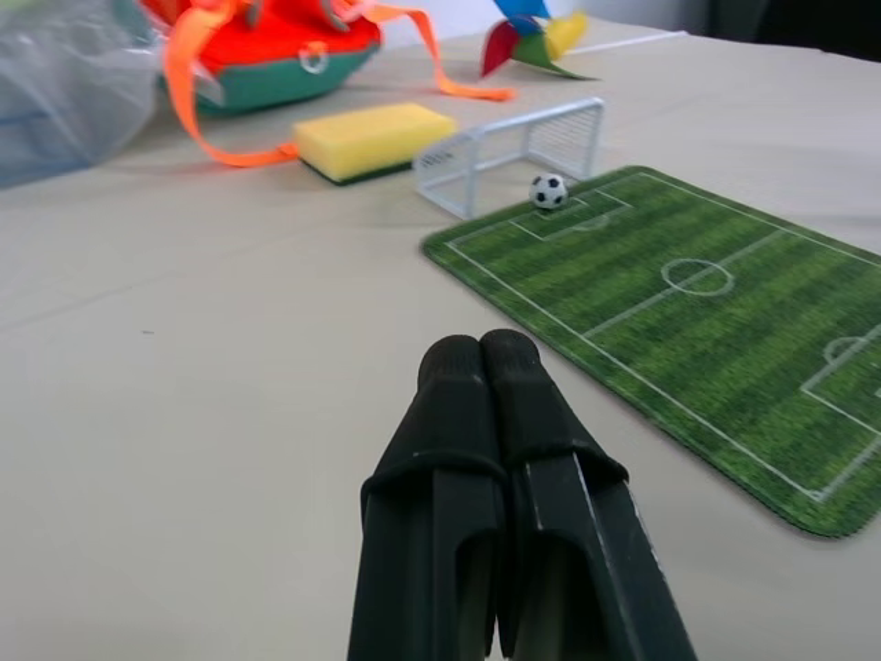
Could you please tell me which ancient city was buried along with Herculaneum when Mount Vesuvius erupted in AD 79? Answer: Pompeii
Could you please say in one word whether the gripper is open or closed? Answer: Closed
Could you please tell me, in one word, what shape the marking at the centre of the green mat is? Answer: Circle
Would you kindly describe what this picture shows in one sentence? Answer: A black gripper is held over a pale tabletop with a miniature football pitch mat, a small goal and ball, a yellow sponge, a red and green bag-like item with orange straps, and a colourful pinwheel-like object.
Please work out how wide the ball located at (547, 189) is. Use centimetres. Digits only. Answer: 2.2
